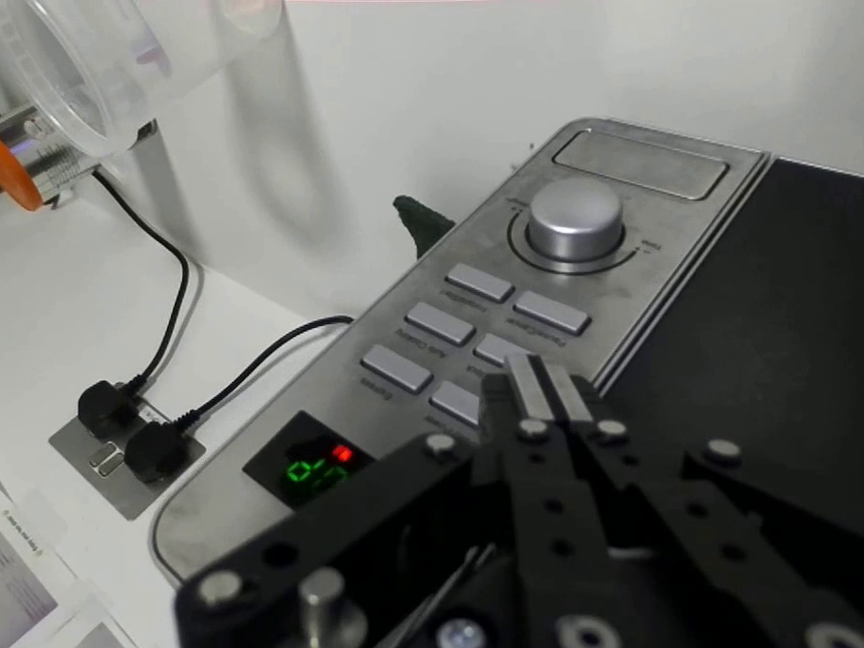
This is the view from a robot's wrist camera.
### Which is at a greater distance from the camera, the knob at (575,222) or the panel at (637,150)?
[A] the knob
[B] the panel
B

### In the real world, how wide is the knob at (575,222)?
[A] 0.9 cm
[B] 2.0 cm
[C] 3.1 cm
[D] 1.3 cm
C

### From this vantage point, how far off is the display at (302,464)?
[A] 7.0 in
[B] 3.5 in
A

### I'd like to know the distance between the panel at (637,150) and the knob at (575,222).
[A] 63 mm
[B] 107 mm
A

